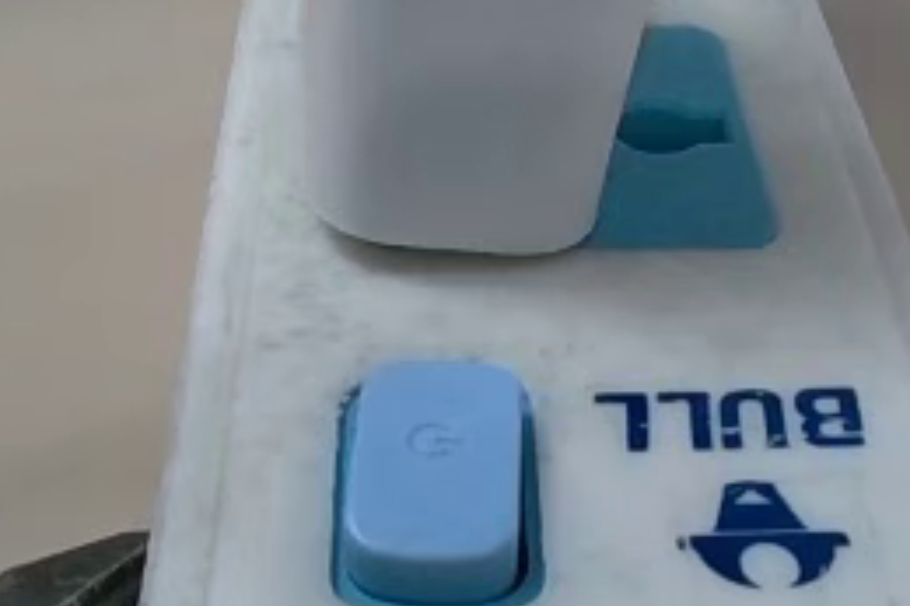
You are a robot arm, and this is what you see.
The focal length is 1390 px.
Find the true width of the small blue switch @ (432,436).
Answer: 1.0 cm
